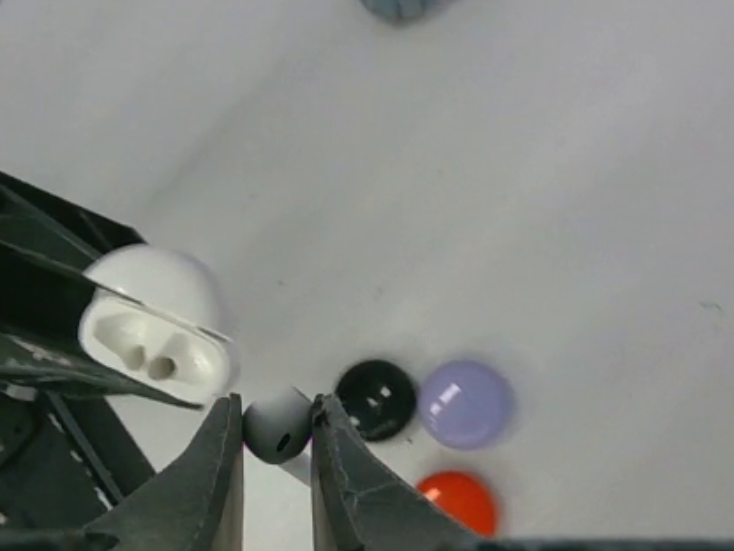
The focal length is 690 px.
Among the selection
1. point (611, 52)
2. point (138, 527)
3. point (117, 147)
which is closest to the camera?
point (138, 527)

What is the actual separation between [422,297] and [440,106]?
124mm

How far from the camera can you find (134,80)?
1.745 feet

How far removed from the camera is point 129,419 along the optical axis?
0.456 metres

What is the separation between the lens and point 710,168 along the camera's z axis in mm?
395

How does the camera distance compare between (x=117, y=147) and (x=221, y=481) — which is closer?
(x=221, y=481)

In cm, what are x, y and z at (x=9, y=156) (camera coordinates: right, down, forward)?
(-29.7, -10.0, 55.2)

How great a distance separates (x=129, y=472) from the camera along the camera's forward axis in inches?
17.56

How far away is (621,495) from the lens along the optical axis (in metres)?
0.361

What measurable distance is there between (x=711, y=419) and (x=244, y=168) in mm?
320

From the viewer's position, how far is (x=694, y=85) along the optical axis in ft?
1.343

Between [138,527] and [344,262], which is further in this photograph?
[344,262]

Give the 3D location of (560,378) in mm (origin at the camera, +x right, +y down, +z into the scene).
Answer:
(104, 57, 385)

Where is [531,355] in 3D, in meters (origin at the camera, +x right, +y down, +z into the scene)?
(0.091, 0.045, 0.392)

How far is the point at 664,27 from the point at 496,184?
0.415ft

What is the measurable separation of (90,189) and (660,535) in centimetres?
44.2

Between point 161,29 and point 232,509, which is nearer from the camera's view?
point 232,509

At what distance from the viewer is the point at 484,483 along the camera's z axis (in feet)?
1.248

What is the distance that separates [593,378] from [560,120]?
0.501ft

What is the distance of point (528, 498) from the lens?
372 mm

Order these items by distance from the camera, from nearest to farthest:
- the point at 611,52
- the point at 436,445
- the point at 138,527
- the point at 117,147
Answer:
1. the point at 138,527
2. the point at 436,445
3. the point at 611,52
4. the point at 117,147

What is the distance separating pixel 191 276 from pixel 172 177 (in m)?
0.333

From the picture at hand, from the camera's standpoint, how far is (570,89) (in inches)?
16.90
